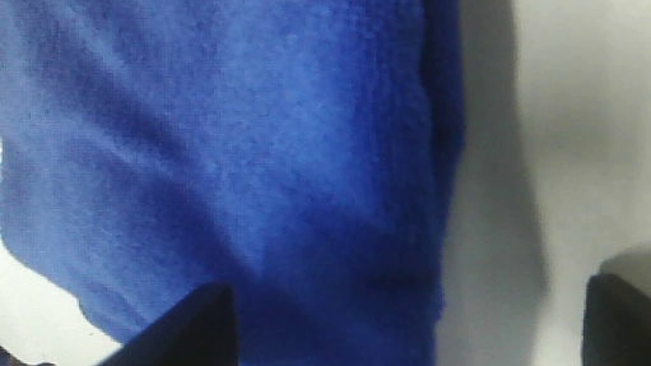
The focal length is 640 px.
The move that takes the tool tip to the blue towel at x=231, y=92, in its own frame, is 3 cm to the left, 4 cm up and 1 cm forward.
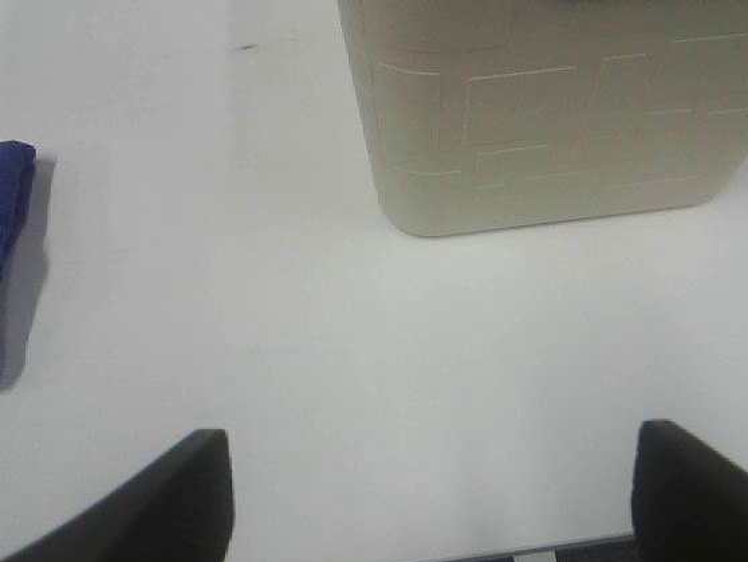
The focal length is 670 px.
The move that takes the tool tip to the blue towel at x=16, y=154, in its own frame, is 23 cm to the left, 1 cm up and 30 cm forward.
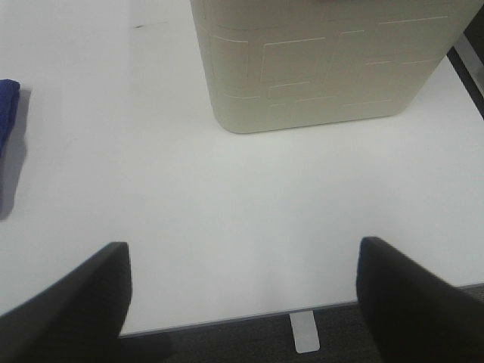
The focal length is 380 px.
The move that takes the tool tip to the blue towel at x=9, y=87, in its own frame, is 23 cm to the left, 1 cm up and 30 cm forward.
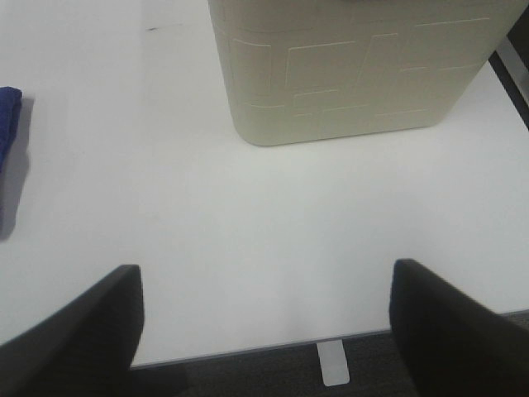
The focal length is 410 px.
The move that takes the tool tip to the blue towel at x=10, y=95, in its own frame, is 23 cm to the left, 1 cm up and 30 cm forward.
